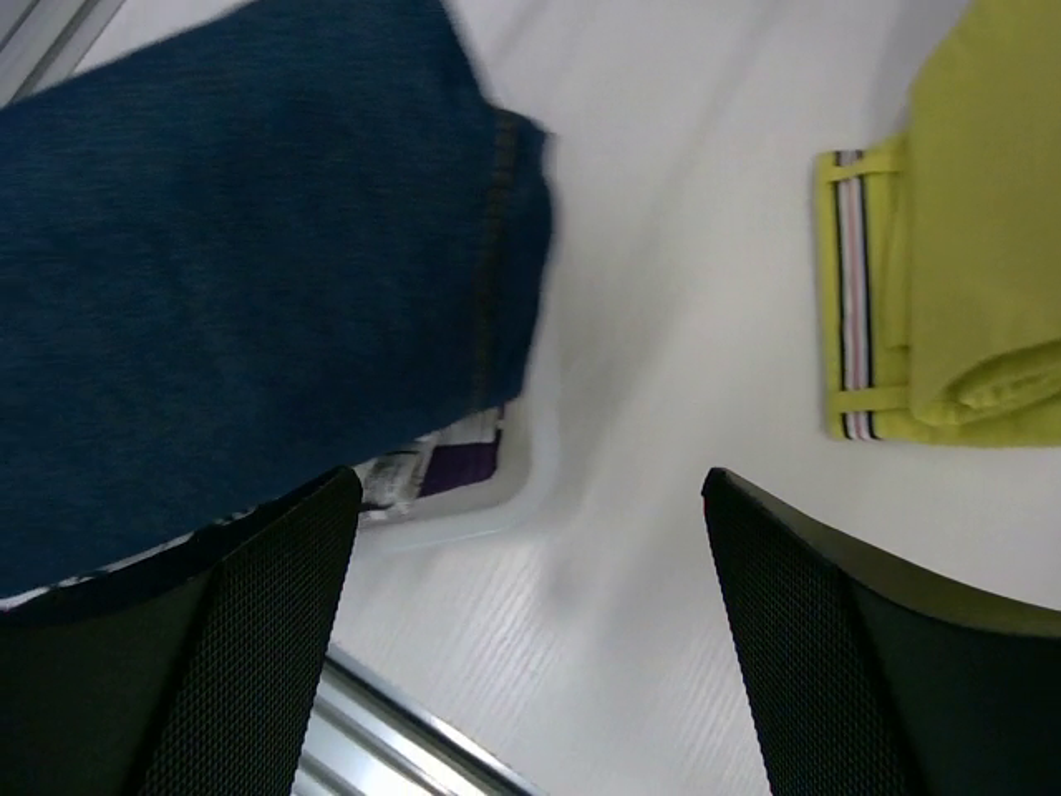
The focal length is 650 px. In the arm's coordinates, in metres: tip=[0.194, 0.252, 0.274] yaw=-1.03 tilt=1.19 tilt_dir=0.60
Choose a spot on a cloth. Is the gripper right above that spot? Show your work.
Cloth: pixel (937, 219)
Spot straight below the gripper: (597, 551)
Error right in the picture ~ 0.192 m
Error up in the picture ~ 0.166 m
Picture right, in the arm's axes = (cos(yaw), sin(yaw)) = (cos(-1.03), sin(-1.03)) = (0.515, -0.857)
Picture up, in the arm's axes = (-sin(yaw), cos(yaw)) = (0.857, 0.515)
Move = error right * picture right + error up * picture up = 0.192 * (0.515, -0.857) + 0.166 * (0.857, 0.515) = (0.241, -0.079) m
New position = tip + move = (0.194, 0.252) + (0.241, -0.079) = (0.435, 0.173) m
Length of the move = sqrt(0.241**2 + (-0.079)**2) = 0.254 m
Lined up (within 0.02 m)? 0.254 >= 0.02, so no
